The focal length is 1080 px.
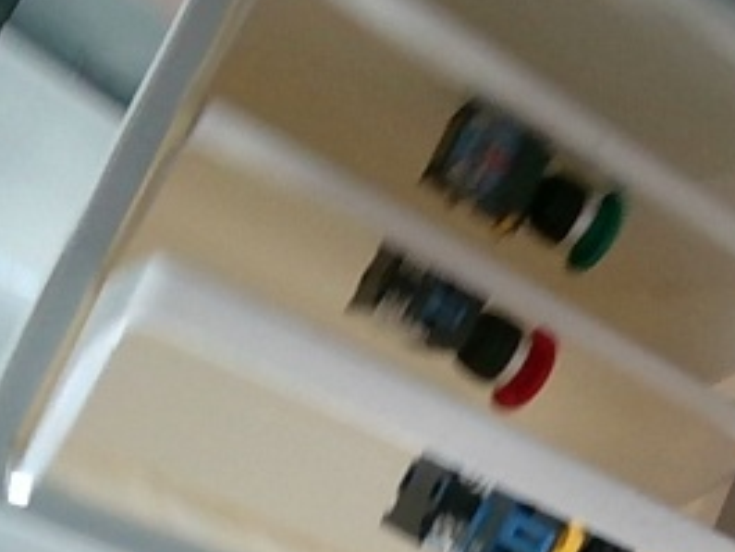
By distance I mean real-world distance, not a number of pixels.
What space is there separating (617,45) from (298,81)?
0.14 m

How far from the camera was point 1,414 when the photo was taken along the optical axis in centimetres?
33.3

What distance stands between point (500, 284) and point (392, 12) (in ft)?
0.33

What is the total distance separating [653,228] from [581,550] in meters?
0.14

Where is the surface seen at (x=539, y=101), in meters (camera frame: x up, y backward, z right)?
(0.063, -0.399, 0.064)

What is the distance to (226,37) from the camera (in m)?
0.37

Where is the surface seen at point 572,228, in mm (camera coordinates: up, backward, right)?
(19, -433, 83)

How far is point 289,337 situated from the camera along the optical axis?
31.3 centimetres

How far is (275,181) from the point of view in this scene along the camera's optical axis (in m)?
0.38

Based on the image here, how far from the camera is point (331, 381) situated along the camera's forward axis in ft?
1.03

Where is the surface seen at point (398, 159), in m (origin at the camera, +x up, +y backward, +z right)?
(0.045, -0.439, 0.013)

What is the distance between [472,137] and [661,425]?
0.463 ft

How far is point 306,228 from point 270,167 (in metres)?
0.04

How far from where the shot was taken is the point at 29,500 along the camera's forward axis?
0.33m

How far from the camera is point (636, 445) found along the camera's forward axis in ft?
1.46

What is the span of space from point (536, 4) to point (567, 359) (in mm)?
141

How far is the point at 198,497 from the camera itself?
375mm

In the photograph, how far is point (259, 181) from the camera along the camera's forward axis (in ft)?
1.25
